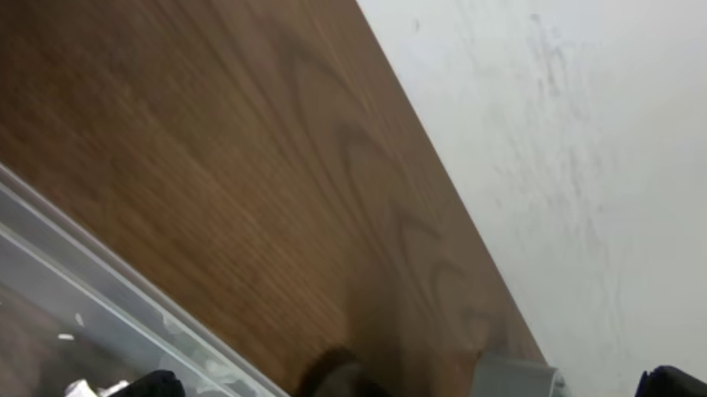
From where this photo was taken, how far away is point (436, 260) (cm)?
54.2 centimetres.

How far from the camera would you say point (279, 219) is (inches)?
14.1 inches.

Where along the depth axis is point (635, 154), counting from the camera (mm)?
445 millimetres.

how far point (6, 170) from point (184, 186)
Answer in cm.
8.6 centimetres.

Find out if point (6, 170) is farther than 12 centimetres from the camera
Yes.

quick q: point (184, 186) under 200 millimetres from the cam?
No.

